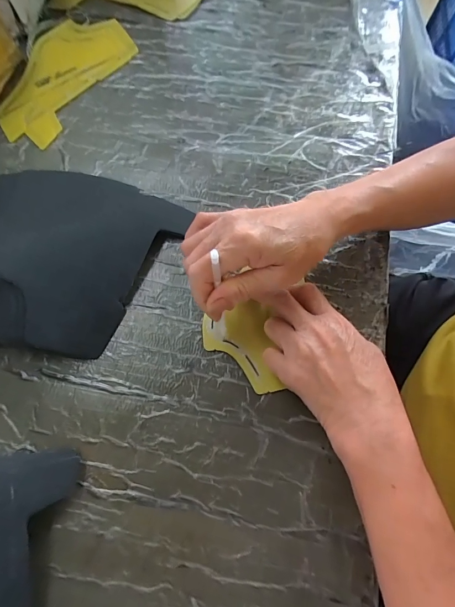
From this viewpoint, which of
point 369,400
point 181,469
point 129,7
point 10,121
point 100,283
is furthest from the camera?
point 129,7

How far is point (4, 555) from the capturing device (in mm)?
240

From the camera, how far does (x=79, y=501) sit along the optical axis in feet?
0.898

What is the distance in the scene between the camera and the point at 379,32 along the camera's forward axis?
402 millimetres

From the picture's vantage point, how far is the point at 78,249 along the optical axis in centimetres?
31.3

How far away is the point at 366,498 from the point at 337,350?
9.7 centimetres

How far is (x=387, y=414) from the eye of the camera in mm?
229

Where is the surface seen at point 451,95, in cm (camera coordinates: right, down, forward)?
(42.8, -39.8, 64.5)

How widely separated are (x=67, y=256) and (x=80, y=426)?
15.3cm

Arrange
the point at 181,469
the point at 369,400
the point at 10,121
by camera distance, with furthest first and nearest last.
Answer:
the point at 10,121 > the point at 181,469 > the point at 369,400

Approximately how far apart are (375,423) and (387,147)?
29.2 centimetres

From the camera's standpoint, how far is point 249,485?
0.275 m

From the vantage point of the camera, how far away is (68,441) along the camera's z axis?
11.29 inches

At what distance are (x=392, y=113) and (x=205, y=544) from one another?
0.457m

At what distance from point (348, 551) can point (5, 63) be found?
0.601 meters

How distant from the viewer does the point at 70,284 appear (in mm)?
303

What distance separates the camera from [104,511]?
0.893ft

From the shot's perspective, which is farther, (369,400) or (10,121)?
(10,121)

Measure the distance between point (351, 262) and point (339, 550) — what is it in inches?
9.37

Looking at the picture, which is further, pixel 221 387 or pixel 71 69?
pixel 71 69

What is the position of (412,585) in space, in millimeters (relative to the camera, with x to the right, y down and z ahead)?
(107, 163, 200)

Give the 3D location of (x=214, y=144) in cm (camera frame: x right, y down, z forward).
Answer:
(-1.4, -17.8, 37.3)
